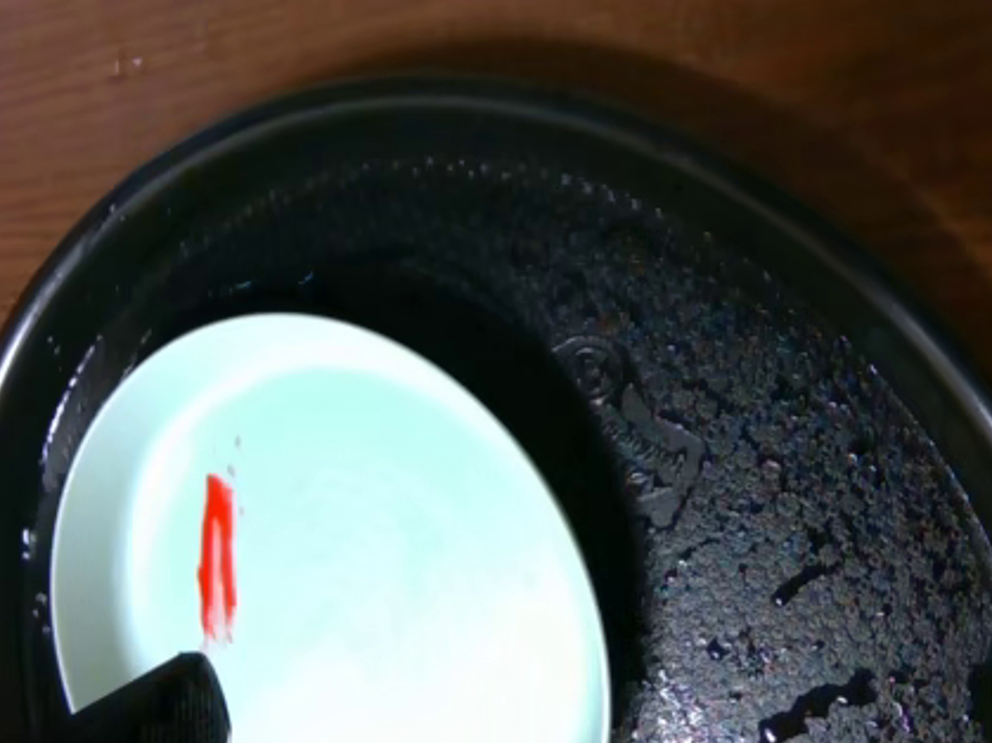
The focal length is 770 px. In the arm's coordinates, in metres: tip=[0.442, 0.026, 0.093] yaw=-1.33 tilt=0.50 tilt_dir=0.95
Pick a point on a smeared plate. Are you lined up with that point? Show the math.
Smeared plate: at (406, 647)
Where the gripper would land: (716, 543)
Gap right in the picture ≈ -0.087 m
Gap up in the picture ≈ -0.037 m
Picture right, in the arm's axes = (cos(yaw), sin(yaw)) = (cos(-1.33), sin(-1.33)) = (0.238, -0.971)
Picture up, in the arm's axes = (-sin(yaw), cos(yaw)) = (0.971, 0.238)
Move = gap right · picture right + gap up · picture up = -0.087 · (0.238, -0.971) + (-0.037) · (0.971, 0.238) = (-0.057, 0.076) m
New position = tip + move = (0.442, 0.026) + (-0.057, 0.076) = (0.385, 0.102) m
Distance to move = √((-0.057)² + 0.076²) = 0.095 m
Lined up (within 0.02 m)? 0.095 ≥ 0.02, so no
